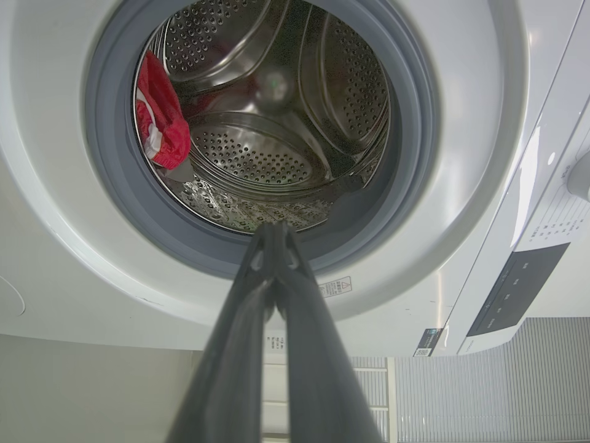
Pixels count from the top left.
Q1. I'd like the distance from the camera to the clothes seen at (161, 119). Use cm. Roughly is fine. Number only.
A1. 39

Q2. I'd like the distance from the camera to the point at (572, 90). Use cm. Roughly is fine. Number only.
A2. 26

Q3. I'd like the distance from the camera to the point at (461, 184). Use cm. Roughly is fine. Number only.
A3. 32

Q4. I'd like the distance from the camera to the point at (56, 171). Use cm. Roughly is fine. Number only.
A4. 31

Q5. I'd like the distance from the camera to the point at (255, 75). Use cm. Roughly is fine. Number only.
A5. 61

